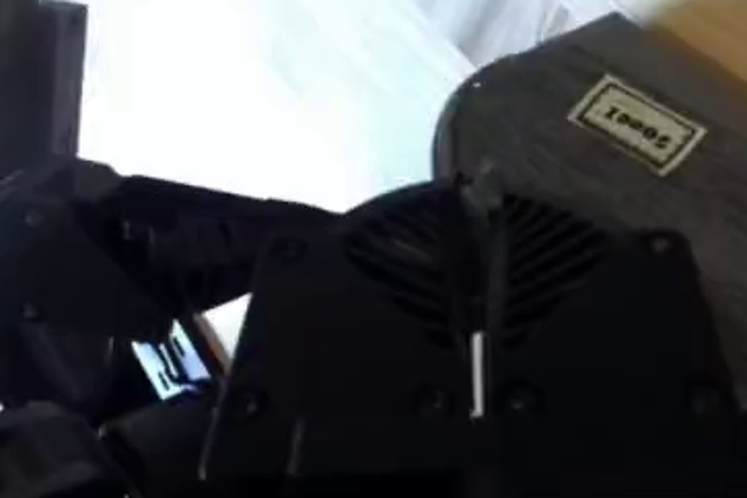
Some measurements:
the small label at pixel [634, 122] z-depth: 22.6 cm
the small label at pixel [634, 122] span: 3.6 cm
